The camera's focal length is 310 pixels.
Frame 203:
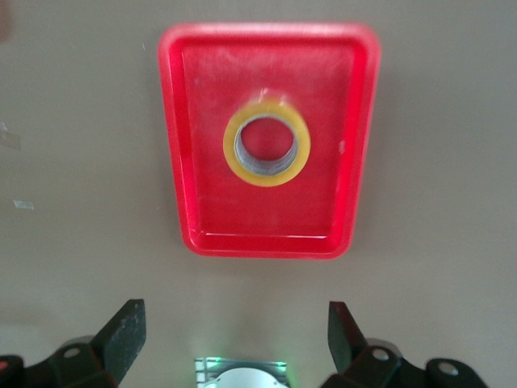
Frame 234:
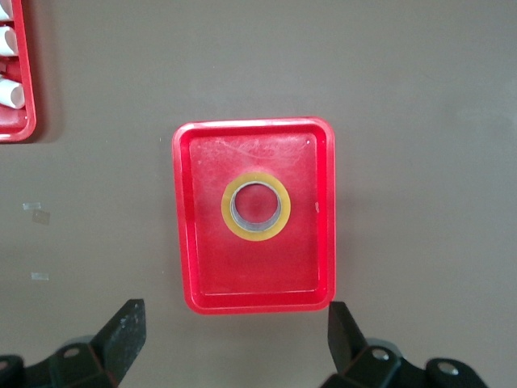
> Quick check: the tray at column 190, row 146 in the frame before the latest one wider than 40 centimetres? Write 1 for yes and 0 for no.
0
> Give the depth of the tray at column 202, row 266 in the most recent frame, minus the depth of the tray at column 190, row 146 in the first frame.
11.4 centimetres
